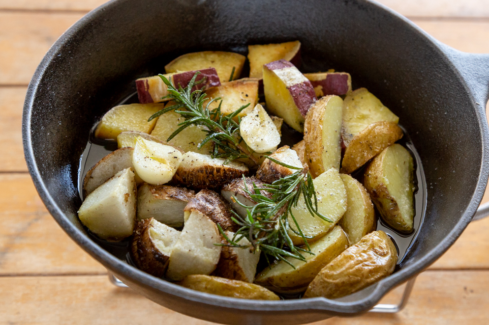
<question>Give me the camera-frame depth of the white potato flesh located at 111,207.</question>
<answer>30.9 cm</answer>
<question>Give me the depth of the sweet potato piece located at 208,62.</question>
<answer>38.8 cm</answer>
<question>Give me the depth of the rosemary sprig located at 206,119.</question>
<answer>33.5 cm</answer>
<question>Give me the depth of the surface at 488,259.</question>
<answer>41.1 cm</answer>
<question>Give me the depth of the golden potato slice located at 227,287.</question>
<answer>28.8 cm</answer>
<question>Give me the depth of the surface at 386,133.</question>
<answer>35.1 cm</answer>
